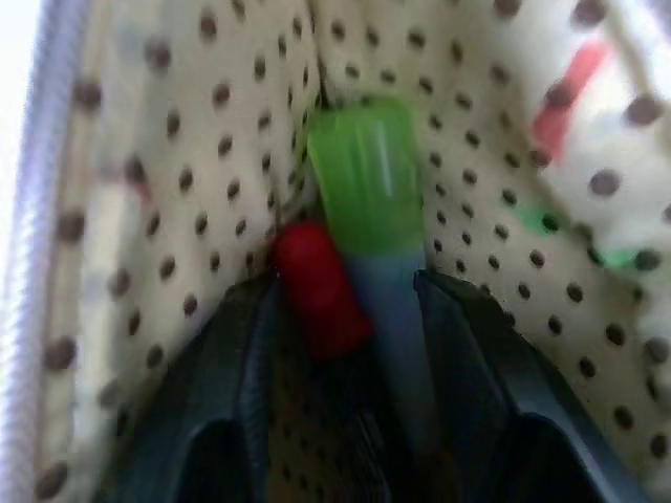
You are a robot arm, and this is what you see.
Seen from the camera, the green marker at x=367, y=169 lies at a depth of 4 in.
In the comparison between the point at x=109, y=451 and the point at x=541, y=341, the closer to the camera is the point at x=109, y=451.
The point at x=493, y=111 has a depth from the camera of 3 in.
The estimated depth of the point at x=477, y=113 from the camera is 3 in.
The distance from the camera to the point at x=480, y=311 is 3 in.
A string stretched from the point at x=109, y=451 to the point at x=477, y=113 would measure 3 in.
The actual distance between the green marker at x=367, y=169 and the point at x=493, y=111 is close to 1 in.
